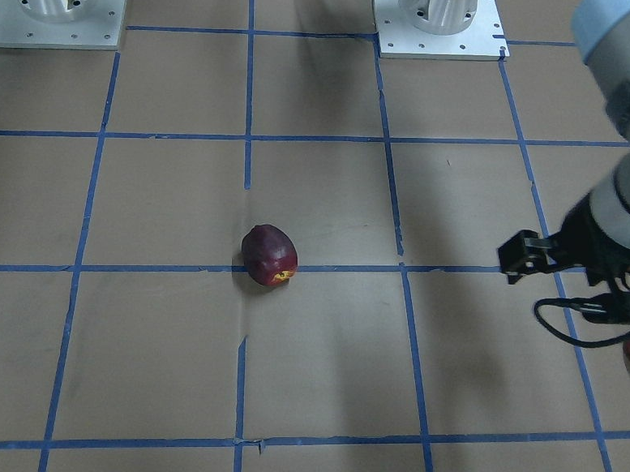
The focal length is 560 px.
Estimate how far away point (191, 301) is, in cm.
82.5
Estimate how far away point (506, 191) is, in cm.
94.1
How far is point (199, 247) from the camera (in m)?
0.86
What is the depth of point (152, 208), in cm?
89.8
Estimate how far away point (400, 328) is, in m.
0.82
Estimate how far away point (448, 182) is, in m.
0.94
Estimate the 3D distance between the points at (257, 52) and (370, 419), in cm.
66.6
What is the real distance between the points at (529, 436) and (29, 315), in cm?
70.6
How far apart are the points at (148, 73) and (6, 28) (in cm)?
28.1
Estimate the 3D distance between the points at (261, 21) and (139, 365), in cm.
67.2
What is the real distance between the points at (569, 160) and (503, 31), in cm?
30.2
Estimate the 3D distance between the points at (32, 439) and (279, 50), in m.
0.75
